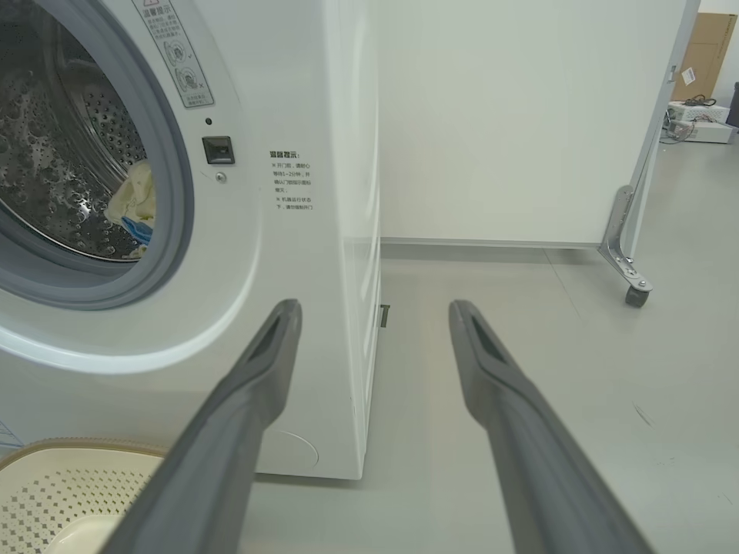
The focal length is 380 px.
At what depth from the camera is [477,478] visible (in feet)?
1.645

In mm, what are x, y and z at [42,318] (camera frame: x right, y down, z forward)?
(-363, 46, 392)

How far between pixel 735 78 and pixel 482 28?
295.4 cm

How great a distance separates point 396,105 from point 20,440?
2.912 feet

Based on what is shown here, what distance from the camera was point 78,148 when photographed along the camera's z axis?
650 millimetres

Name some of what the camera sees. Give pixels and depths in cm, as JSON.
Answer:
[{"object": "cardboard box", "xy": [710, 47], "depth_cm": 239.2}]

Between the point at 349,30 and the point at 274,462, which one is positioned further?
the point at 274,462

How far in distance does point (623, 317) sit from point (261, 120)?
84.1cm

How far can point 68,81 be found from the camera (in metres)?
0.630

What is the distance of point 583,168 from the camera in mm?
841

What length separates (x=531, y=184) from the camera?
2.851 ft

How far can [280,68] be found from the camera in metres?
0.250

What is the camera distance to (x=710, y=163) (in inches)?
70.33

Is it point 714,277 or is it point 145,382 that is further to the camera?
point 714,277

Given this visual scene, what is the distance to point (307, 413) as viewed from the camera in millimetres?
418

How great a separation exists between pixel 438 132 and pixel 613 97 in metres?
0.351

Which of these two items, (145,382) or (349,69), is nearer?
(349,69)

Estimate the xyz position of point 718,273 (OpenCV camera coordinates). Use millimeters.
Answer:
(884, -10, 933)
